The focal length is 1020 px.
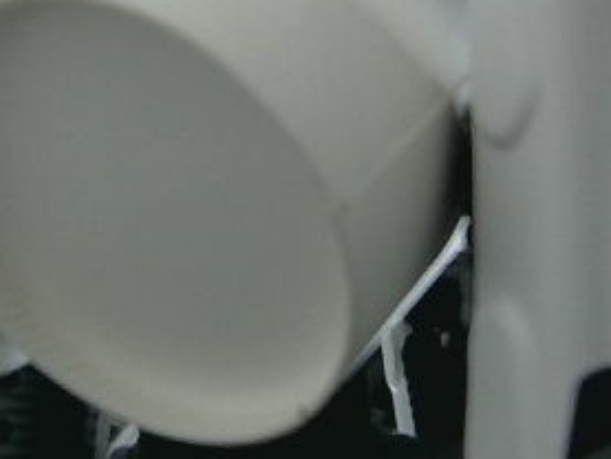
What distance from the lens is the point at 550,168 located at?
3.83 inches

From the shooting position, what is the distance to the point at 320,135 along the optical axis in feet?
0.317

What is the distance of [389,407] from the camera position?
0.162 metres

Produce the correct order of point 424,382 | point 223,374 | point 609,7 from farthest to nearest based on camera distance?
point 424,382
point 223,374
point 609,7

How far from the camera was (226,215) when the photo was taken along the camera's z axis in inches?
4.15

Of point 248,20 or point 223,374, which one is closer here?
point 248,20

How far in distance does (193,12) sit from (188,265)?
0.030 m

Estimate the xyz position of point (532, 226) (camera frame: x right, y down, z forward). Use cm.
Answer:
(2.1, 0.0, 9.9)

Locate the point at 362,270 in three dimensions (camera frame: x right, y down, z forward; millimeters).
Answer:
(6, 4, 103)

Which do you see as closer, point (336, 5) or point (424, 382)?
point (336, 5)

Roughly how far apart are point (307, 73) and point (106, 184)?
27 mm

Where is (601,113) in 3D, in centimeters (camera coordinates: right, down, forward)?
(2.7, -1.1, 9.5)

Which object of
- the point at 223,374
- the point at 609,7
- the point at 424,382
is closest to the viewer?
the point at 609,7

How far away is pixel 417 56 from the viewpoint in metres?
0.108

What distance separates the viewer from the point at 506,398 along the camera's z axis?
10.5 cm

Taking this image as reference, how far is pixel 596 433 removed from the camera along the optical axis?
0.099m

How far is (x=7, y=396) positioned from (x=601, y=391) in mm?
84

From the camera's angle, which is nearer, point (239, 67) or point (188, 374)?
point (239, 67)

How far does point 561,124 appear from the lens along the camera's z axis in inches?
3.80

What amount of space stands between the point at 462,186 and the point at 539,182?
0.061ft

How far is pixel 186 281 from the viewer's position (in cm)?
11.3

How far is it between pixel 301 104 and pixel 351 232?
13 millimetres

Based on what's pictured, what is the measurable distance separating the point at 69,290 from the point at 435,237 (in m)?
0.044
